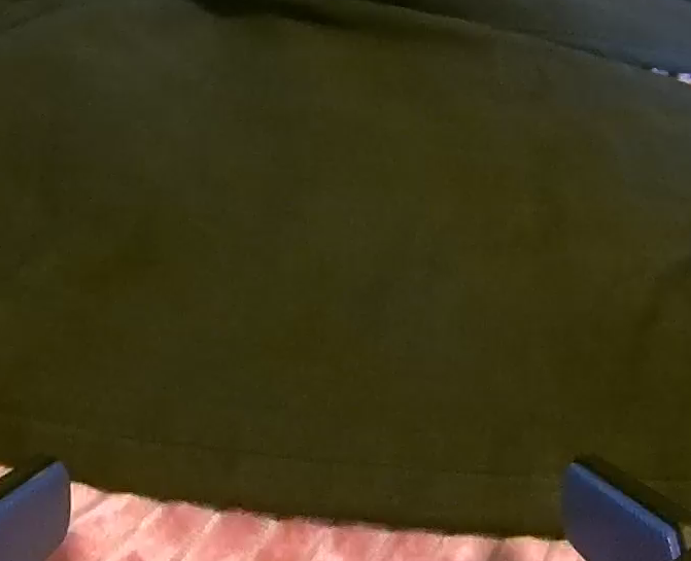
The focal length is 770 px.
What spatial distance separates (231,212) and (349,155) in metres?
0.043

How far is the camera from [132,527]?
0.171 meters

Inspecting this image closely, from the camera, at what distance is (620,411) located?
7.82 inches

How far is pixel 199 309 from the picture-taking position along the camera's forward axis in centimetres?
20.7

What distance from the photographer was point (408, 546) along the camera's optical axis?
0.569 feet

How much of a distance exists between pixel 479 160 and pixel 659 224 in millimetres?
63

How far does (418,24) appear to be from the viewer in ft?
0.932

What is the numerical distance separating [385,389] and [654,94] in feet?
0.549

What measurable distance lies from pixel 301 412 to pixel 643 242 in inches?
4.75

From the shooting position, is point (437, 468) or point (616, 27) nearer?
point (437, 468)

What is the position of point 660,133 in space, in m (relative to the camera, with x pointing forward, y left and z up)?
(0.264, -0.115, 0.054)

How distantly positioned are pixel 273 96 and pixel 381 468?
0.134 meters

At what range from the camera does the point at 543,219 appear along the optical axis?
23.3cm

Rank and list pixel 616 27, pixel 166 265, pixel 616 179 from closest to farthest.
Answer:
1. pixel 166 265
2. pixel 616 179
3. pixel 616 27

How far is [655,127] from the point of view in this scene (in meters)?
0.265

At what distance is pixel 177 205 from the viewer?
22.6cm

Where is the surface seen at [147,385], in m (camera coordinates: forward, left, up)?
(0.193, 0.050, -0.027)

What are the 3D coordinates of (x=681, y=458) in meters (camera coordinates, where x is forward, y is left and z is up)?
(0.192, -0.091, -0.047)

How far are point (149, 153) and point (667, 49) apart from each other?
21.4cm

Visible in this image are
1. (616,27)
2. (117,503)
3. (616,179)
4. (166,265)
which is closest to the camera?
(117,503)

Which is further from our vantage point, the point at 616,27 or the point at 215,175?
the point at 616,27

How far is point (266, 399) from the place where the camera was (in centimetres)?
19.3

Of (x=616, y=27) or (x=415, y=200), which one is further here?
(x=616, y=27)
